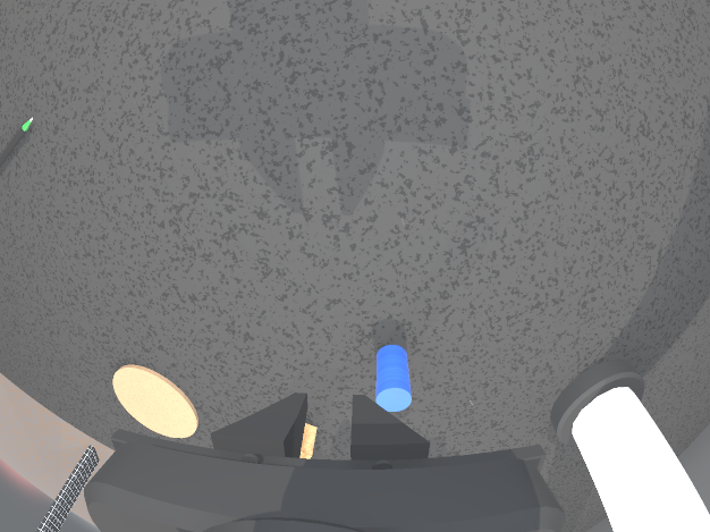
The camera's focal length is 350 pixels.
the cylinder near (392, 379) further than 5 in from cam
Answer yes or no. yes
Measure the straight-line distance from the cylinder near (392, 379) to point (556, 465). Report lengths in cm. 25.7 cm
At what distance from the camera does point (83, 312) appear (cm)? 23.0 cm
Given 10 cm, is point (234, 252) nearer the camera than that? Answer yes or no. no
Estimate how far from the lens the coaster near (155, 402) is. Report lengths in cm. 26.0 cm
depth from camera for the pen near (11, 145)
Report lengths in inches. 6.5 in
